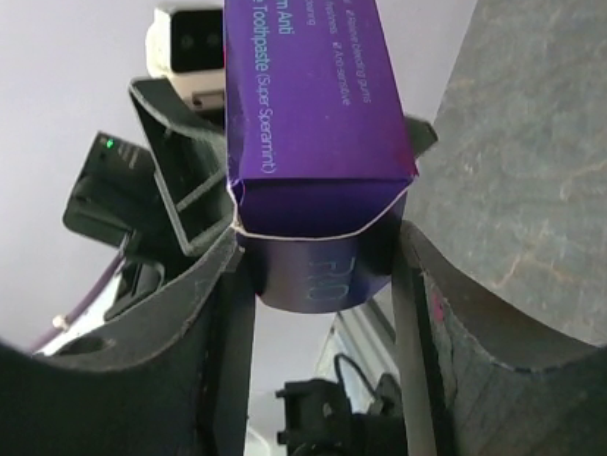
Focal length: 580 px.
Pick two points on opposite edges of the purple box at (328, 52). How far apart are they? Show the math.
Real size ≈ 3.6 cm
Edges: (226, 58), (386, 49)
Size in pixels = √((386 − 226)² + (58 − 49)²) = 160 px
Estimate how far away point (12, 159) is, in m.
0.749
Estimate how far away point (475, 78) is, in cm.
71.8
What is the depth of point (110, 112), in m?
0.765
